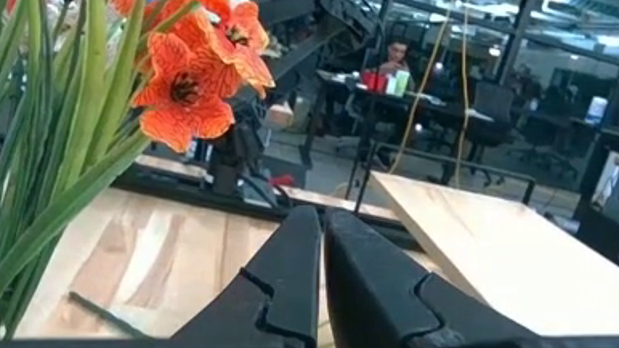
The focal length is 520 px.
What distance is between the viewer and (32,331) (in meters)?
0.404

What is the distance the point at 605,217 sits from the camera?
3.499 m

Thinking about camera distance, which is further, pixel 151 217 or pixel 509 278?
pixel 151 217

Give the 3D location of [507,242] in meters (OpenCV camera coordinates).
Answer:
(0.174, 0.060, 0.475)

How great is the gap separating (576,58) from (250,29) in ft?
15.661

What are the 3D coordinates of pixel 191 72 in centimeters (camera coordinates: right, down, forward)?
(-3.5, -3.0, 15.4)

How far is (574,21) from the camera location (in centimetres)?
422.8

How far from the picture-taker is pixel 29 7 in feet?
0.544

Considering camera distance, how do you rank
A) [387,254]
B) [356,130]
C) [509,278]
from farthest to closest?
[356,130] > [509,278] > [387,254]

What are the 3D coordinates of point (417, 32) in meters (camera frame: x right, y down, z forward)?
(0.851, -1.120, 4.129)

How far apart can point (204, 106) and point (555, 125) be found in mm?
4714

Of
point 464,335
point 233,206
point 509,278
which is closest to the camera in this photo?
point 464,335

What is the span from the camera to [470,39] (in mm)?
4174

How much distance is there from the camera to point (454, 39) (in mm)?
4161

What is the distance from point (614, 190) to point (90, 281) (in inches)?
149.09

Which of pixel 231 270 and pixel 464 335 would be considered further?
pixel 231 270

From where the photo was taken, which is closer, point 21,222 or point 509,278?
point 21,222

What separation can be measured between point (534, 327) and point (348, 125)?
11.836ft

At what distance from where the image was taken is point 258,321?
2.47 inches

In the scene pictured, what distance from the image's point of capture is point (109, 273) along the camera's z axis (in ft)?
1.689

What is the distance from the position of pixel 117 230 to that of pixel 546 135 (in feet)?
14.363

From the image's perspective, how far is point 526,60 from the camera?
4.276 meters

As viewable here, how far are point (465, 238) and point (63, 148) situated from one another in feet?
1.197
